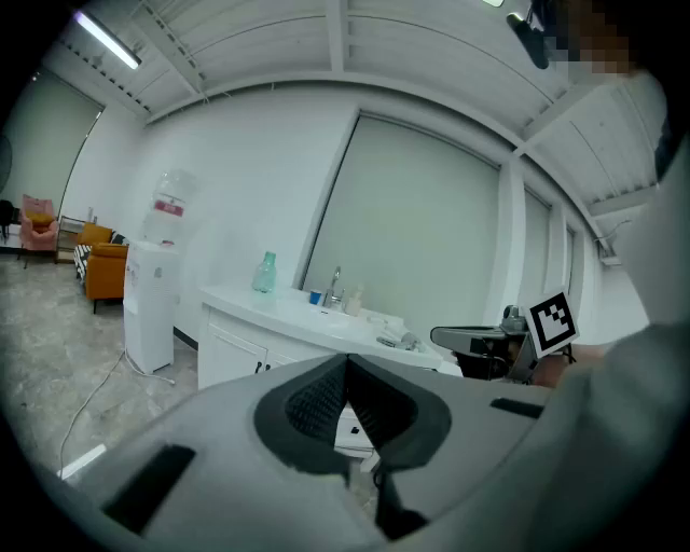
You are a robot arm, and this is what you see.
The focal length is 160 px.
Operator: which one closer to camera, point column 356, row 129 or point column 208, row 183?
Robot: Point column 208, row 183
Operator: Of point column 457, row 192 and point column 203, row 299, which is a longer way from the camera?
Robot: Point column 457, row 192
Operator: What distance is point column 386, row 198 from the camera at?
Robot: 122 centimetres
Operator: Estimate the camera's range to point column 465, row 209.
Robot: 122 centimetres
